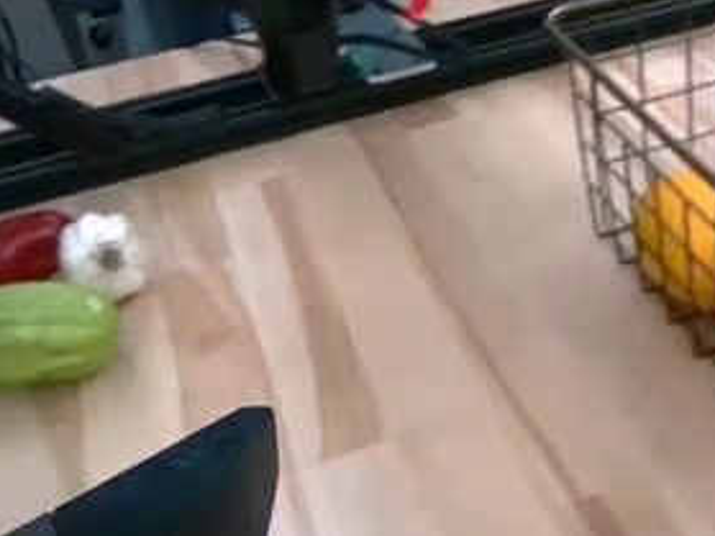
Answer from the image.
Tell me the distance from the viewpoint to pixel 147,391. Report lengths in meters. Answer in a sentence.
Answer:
From the viewpoint of this photo, pixel 147,391 is 0.419 meters away.
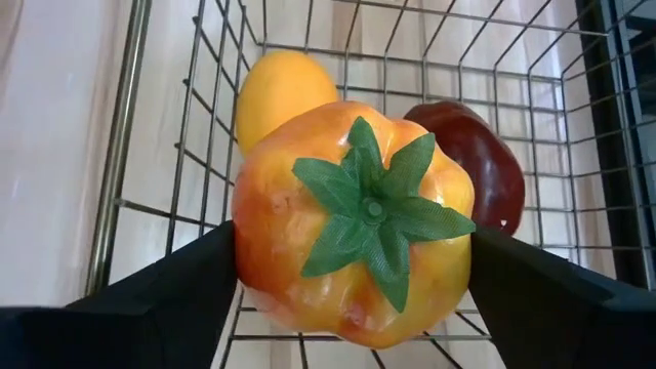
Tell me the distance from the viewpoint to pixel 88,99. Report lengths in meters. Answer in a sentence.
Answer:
From the viewpoint of this photo, pixel 88,99 is 0.203 meters away.
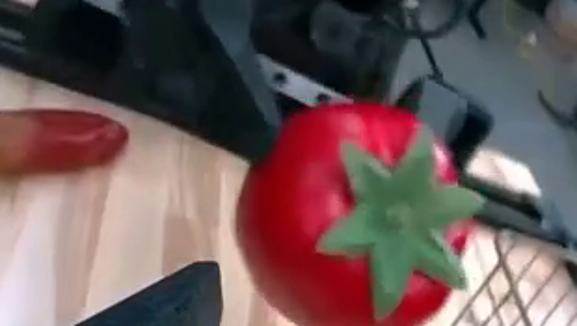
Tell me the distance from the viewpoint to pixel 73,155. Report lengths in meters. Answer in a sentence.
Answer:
From the viewpoint of this photo, pixel 73,155 is 0.462 meters away.
